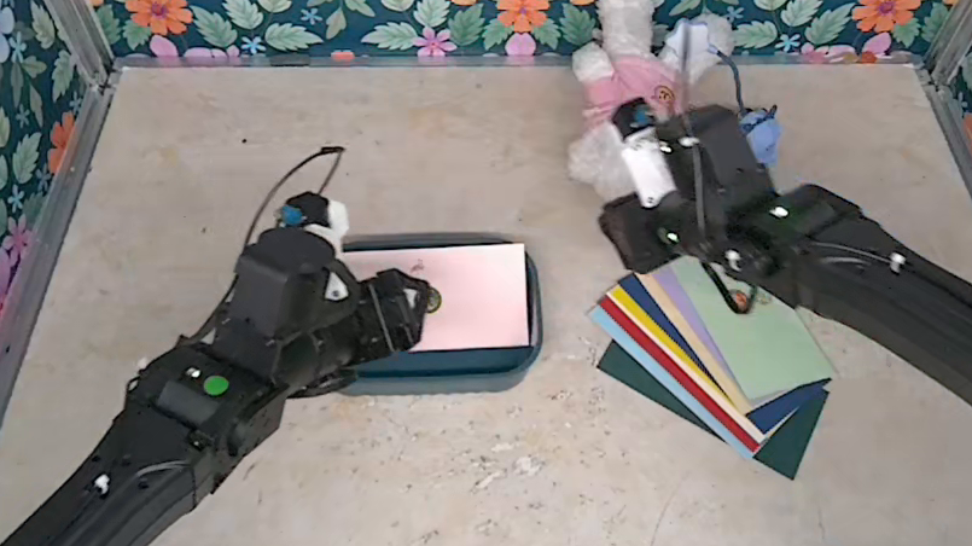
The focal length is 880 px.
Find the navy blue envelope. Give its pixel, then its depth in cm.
(764, 417), 89.5 cm
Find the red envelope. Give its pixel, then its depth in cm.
(613, 309), 97.9 cm
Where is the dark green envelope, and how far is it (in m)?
(785, 456), 0.887 m
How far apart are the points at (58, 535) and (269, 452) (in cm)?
42.5
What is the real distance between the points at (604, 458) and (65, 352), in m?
0.586
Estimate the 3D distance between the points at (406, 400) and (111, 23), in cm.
68.0
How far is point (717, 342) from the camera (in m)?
0.941
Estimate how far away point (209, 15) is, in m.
1.200
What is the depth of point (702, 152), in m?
0.672
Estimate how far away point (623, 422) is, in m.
0.912
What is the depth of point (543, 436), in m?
0.897
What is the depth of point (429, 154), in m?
1.119
